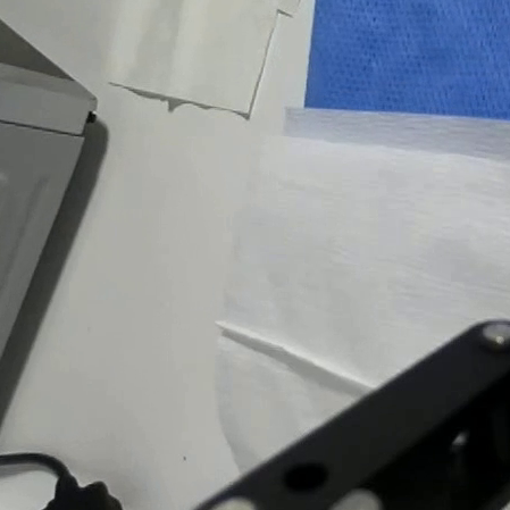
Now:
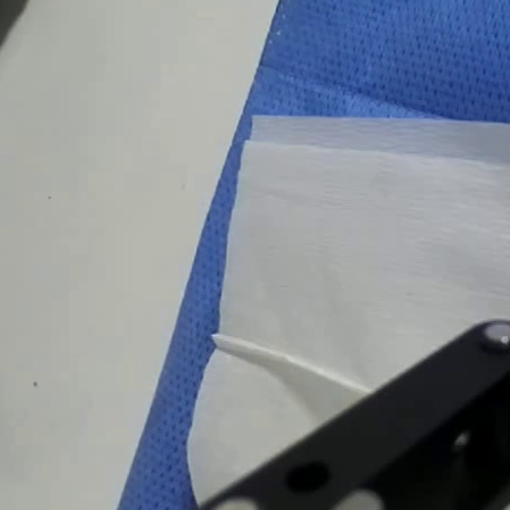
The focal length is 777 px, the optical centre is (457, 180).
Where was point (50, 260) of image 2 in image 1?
[173, 358]
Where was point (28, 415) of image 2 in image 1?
[184, 483]
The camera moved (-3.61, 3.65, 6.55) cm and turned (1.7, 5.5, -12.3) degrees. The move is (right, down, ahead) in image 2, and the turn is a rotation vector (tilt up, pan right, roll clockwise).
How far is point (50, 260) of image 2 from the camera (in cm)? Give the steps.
Same point in image 1: (173, 358)
Lens distortion: small
Without the rotation = (173, 358) rotated by (-1.7, -5.5, 12.3) degrees = (47, 314)
Shift in y = 314 − 260 = 54 px
Pixels from centre = 314 − 180 = 134 px
Depth = (focal length × move down − pixels from centre × move ahead) ÷ shift = (777 × 3.65 − 134 × 6.55) ÷ 54 = (2836.05 − 877.7) ÷ 54 = 1958.35 ÷ 54 = 36.3 cm
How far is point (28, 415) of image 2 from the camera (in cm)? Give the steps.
Same point in image 1: (184, 483)
Lens distortion: small
Without the rotation = (184, 483) rotated by (-1.7, -5.5, 12.3) degrees = (29, 446)
Shift in y = 446 − 415 = 31 px
Pixels from centre = 446 − 180 = 266 px
Depth = (focal length × move down − pixels from centre × move ahead) ÷ shift = (777 × 3.65 − 266 × 6.55) ÷ 31 = (2836.05 − 1742.3) ÷ 31 = 1093.75 ÷ 31 = 35.3 cm
